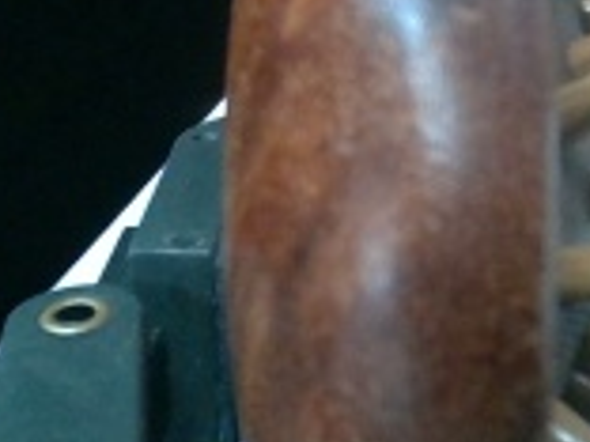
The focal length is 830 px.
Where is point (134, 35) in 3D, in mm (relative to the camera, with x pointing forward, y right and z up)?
(1270, -250, 290)

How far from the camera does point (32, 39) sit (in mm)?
1182

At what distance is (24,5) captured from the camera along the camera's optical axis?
1.158 metres

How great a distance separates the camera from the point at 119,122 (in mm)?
1307

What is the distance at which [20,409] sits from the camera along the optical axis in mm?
67

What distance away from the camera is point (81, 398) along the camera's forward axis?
6.8 centimetres

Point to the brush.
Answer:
[383, 183]

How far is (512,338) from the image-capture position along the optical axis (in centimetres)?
5.3

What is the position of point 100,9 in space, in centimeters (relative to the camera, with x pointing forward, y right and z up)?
(122.4, -29.3, 32.0)

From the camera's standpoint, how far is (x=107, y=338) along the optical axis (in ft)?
0.248

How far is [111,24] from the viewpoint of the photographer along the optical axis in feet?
4.076
